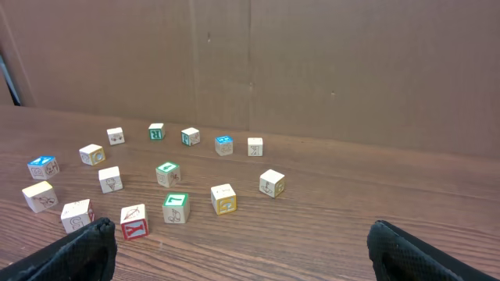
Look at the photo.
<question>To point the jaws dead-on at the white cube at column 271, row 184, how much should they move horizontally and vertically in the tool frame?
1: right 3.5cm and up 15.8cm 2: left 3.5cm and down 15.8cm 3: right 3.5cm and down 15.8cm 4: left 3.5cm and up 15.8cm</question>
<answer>3: right 3.5cm and down 15.8cm</answer>
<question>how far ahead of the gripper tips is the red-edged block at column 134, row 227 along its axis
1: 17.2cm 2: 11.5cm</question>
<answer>1: 17.2cm</answer>
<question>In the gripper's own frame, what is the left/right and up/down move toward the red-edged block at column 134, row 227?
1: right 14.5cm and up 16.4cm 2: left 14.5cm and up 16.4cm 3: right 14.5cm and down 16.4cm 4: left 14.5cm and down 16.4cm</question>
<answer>4: left 14.5cm and down 16.4cm</answer>
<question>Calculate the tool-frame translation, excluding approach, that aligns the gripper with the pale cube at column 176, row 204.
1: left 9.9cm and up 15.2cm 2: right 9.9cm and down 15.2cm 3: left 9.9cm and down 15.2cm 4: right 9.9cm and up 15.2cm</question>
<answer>3: left 9.9cm and down 15.2cm</answer>
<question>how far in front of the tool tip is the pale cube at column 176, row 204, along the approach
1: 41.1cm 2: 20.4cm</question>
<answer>2: 20.4cm</answer>
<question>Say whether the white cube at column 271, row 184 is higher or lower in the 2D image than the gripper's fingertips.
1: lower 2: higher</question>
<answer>2: higher</answer>
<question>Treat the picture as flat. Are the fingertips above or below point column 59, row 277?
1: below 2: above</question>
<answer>2: above</answer>
